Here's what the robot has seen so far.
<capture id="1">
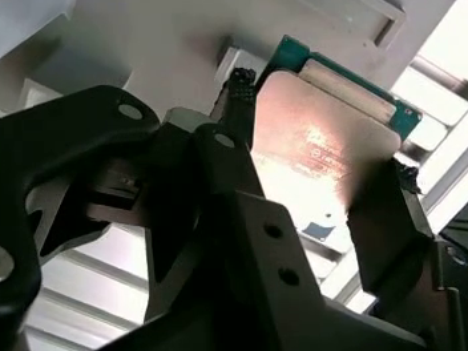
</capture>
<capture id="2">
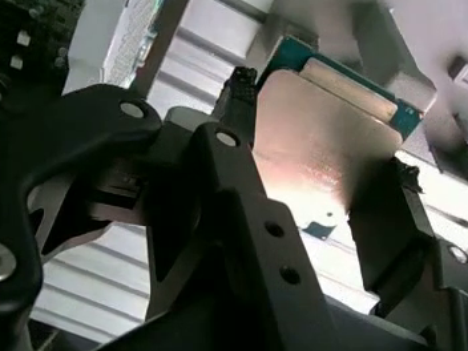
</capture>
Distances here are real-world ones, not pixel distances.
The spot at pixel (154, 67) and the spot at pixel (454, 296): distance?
13.4 inches
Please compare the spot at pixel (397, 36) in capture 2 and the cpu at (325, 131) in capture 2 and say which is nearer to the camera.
The cpu at (325, 131) in capture 2
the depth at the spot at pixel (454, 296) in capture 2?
3.7 inches
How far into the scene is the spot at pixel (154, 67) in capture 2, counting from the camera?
15.9 inches
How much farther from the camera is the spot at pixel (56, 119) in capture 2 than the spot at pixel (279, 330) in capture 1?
1.1 inches
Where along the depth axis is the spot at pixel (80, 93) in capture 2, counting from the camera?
4.1 inches
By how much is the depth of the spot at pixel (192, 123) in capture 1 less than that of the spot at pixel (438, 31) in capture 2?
10.1 inches
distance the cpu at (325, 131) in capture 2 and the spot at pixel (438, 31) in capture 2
11.2 inches
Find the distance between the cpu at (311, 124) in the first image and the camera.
5.7 inches
